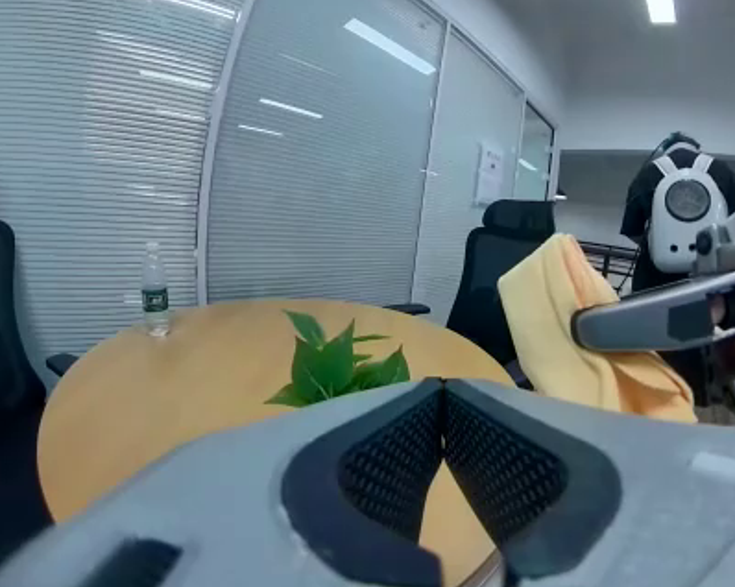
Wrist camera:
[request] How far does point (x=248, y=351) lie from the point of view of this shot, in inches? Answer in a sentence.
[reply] The estimated depth of point (x=248, y=351) from the camera is 27.9 inches.
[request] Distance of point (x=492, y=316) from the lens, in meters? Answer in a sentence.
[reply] The estimated depth of point (x=492, y=316) from the camera is 1.076 meters.
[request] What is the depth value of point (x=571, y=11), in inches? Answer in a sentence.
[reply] From the viewpoint of this photo, point (x=571, y=11) is 57.0 inches away.
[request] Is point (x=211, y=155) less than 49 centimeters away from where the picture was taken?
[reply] Nope
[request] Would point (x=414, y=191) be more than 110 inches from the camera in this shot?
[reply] Nope
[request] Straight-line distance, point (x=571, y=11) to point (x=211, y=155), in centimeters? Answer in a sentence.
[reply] The actual distance between point (x=571, y=11) and point (x=211, y=155) is close to 355.7 centimeters.
